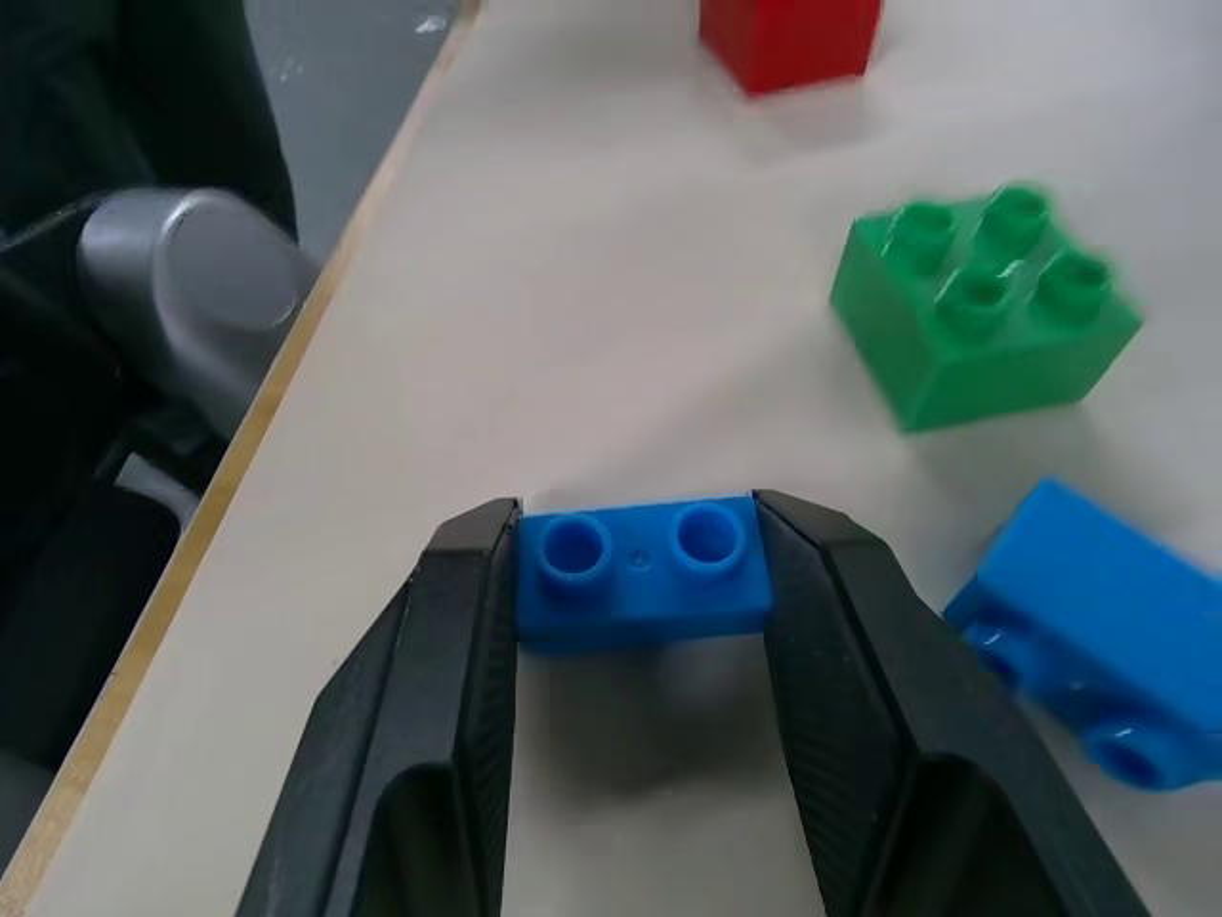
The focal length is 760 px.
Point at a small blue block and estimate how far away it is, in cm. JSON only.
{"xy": [617, 577], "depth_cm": 8.9}
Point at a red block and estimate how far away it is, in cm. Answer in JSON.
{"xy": [774, 42], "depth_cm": 16.4}
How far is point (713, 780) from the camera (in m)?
0.090
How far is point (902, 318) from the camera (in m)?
0.111
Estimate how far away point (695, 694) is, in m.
0.096
